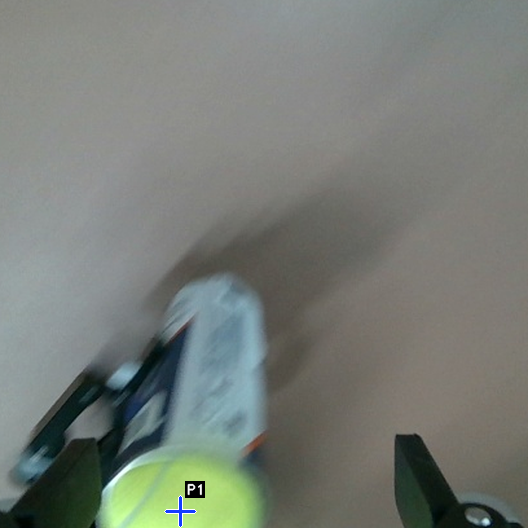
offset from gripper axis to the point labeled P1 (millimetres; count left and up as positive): (+34, -60)
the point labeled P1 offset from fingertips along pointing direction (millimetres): 55
